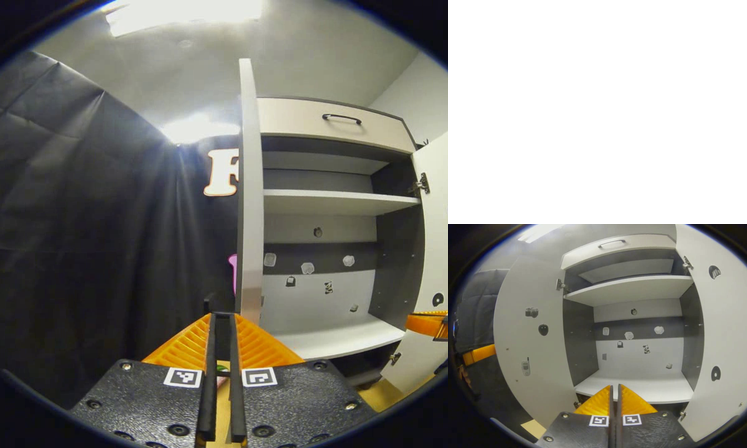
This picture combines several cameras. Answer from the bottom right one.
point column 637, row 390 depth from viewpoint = 362 mm
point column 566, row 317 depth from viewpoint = 463 mm
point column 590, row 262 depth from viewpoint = 378 mm
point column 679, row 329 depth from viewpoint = 440 mm
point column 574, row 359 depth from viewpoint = 491 mm
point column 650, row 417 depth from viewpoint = 52 mm
